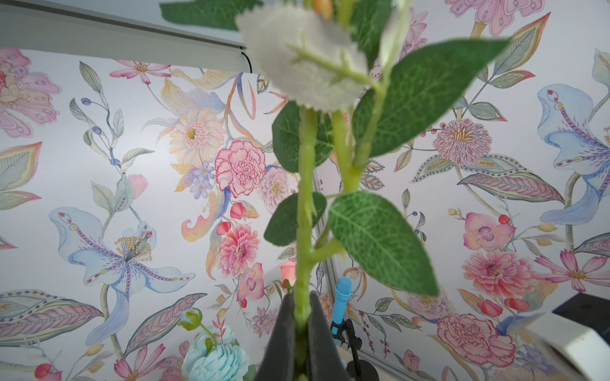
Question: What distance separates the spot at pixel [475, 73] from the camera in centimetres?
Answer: 5.4 centimeters.

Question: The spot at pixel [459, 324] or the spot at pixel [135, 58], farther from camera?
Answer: The spot at pixel [459, 324].

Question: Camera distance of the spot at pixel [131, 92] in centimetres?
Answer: 44.6 centimeters.

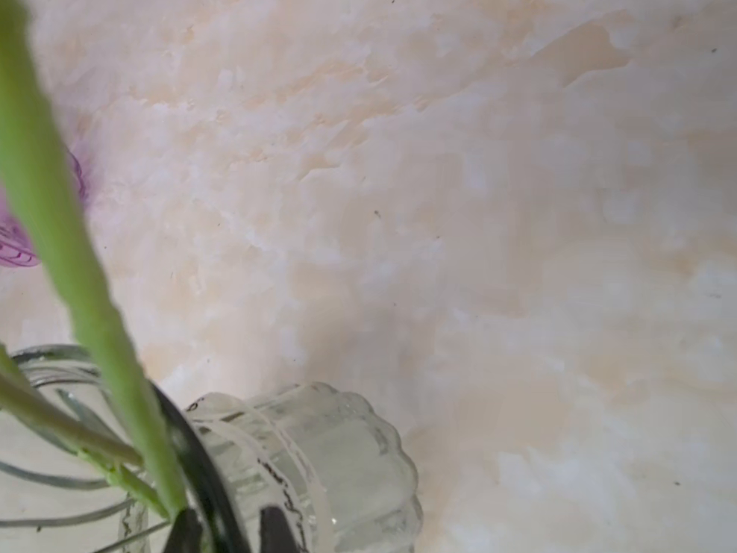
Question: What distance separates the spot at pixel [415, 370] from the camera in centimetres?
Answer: 29.1 centimeters.

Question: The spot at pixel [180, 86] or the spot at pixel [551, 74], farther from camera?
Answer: The spot at pixel [180, 86].

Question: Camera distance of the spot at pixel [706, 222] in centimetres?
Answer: 27.7 centimeters.

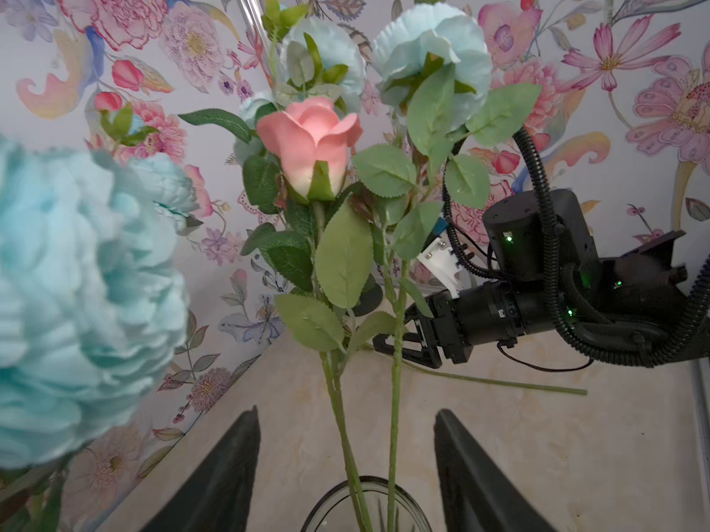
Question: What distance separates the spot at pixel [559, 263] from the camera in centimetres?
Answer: 24.8 centimeters.

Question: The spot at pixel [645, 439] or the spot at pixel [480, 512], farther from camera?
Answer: The spot at pixel [645, 439].

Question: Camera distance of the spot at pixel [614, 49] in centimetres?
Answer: 38.5 centimeters.

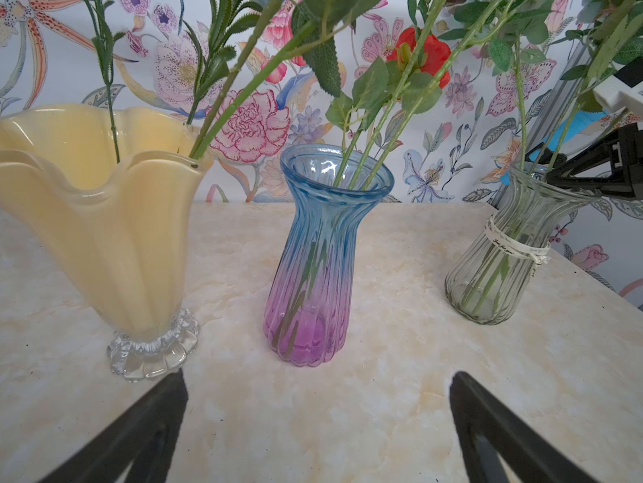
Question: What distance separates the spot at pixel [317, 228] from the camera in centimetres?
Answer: 23.3 centimeters.

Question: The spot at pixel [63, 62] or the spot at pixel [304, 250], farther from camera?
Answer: The spot at pixel [63, 62].

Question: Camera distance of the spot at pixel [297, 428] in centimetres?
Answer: 27.3 centimeters.

